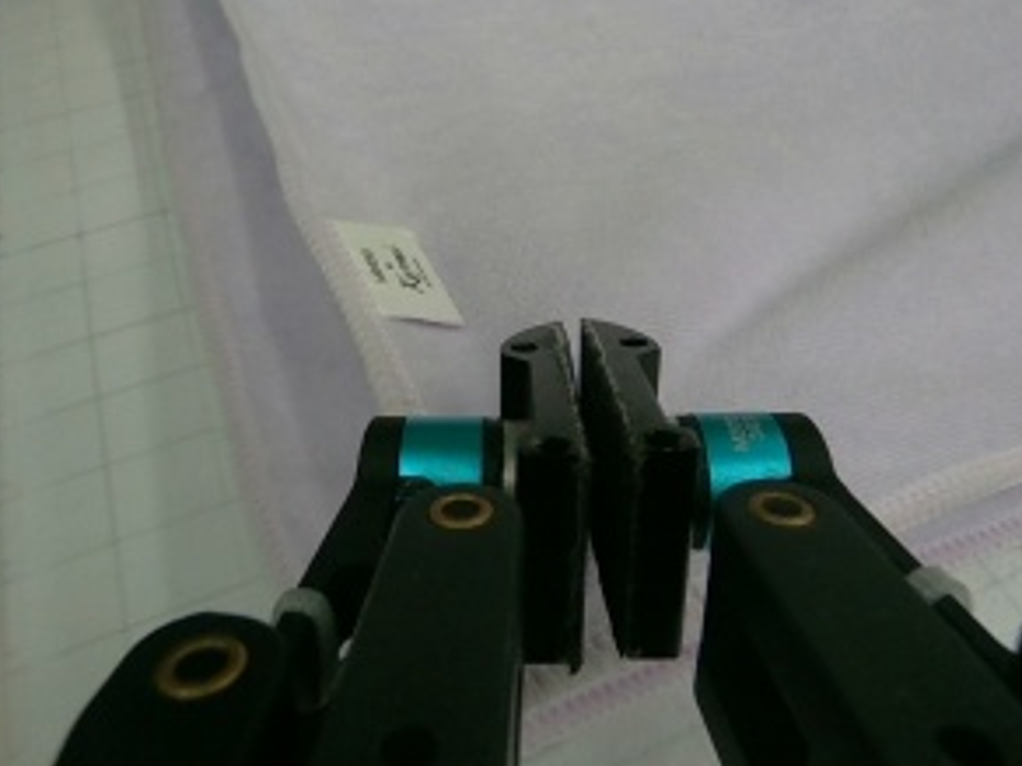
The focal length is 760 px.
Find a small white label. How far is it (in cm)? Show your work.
Pixel: (397, 267)
Edges: (369, 288), (426, 255)
Size in pixels = √((426 − 369)² + (288 − 255)²) = 66 px
Physical size ≈ 1.7 cm
Distance = focal length × physical size / size in pixels = 760 × 1.7 / 66 = 19.6 cm
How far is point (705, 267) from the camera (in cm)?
20.0
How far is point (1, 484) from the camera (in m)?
0.169
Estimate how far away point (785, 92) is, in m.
0.241
